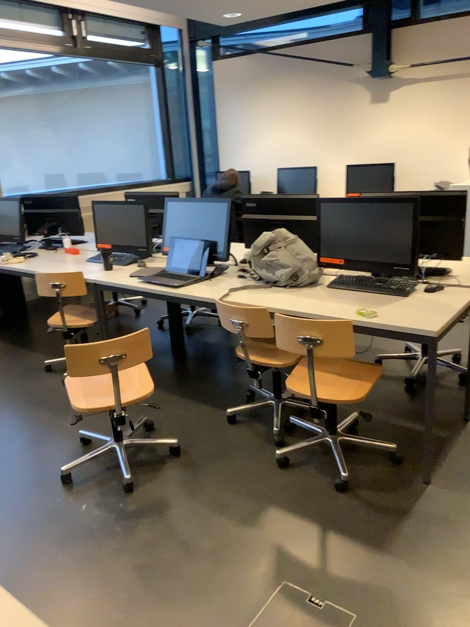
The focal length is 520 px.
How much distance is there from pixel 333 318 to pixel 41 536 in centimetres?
153

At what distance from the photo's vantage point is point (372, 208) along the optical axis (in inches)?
106

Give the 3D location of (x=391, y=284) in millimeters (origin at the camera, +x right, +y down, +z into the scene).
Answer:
(833, -119, 2748)

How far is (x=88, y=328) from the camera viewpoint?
358 centimetres

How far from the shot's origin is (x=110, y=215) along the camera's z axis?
3.97 metres

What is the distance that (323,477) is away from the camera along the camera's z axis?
2.42 meters

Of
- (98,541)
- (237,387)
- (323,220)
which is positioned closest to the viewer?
(98,541)

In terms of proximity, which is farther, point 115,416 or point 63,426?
point 63,426

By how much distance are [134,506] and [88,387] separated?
0.60m

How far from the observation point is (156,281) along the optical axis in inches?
130

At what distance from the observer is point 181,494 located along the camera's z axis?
2373 millimetres

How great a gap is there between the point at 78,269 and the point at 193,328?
1.17 m

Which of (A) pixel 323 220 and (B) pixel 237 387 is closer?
(A) pixel 323 220

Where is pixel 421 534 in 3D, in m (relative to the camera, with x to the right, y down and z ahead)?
(0.73, 0.89, 2.04)

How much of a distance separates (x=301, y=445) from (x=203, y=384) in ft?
3.36

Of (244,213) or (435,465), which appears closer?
(435,465)

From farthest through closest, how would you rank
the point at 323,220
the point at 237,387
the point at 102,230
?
the point at 102,230 > the point at 237,387 > the point at 323,220

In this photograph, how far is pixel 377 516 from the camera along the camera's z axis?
2145 mm

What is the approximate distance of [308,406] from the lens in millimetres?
2957

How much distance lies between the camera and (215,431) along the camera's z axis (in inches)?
114

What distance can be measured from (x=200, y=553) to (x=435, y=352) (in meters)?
1.67

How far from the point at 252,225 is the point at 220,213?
0.35 m

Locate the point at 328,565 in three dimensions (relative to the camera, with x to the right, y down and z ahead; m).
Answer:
(0.35, 0.95, 1.91)
